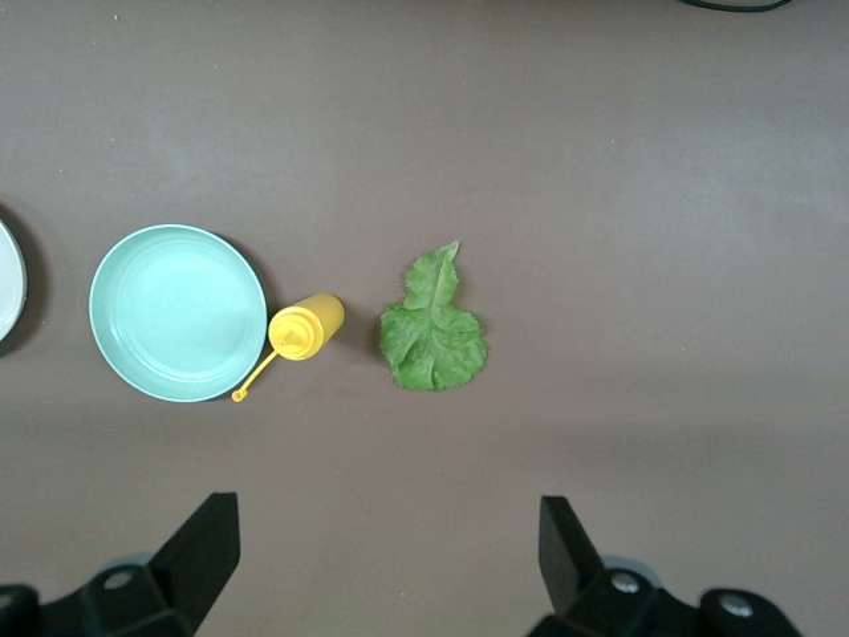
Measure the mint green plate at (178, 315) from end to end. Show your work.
Actual span ≈ 19.7 cm
Edge pixels: (177, 226), (177, 401)
Span in the image = 401 − 226 = 175 px
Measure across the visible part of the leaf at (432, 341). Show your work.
Actual span ≈ 14.0 cm
Edge pixels: (411, 268), (445, 386)
Span in the image = √((445 − 411)² + (386 − 268)²) = 123 px
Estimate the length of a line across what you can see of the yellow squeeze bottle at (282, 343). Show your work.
Actual span ≈ 3.7 cm
Edge pixels: (269, 323), (293, 360)
Span in the image = √((293 − 269)² + (360 − 323)²) = 44 px
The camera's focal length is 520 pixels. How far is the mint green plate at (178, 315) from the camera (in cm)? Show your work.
Depth = focal length × actual span ÷ span in the image = 520 × 19.7 ÷ 175 = 58.5 cm
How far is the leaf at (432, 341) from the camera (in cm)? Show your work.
Depth = focal length × actual span ÷ span in the image = 520 × 14.0 ÷ 123 = 59.2 cm
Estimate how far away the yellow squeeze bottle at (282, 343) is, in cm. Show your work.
Depth = focal length × actual span ÷ span in the image = 520 × 3.7 ÷ 44 = 43.7 cm
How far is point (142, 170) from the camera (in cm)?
56.6
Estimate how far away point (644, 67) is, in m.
0.54
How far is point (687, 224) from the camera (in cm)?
56.2
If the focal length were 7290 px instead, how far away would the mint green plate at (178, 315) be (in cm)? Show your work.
Depth = focal length × actual span ÷ span in the image = 7290 × 19.7 ÷ 175 = 820.6 cm
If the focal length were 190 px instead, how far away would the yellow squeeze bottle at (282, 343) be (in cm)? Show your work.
Depth = focal length × actual span ÷ span in the image = 190 × 3.7 ÷ 44 = 16.0 cm
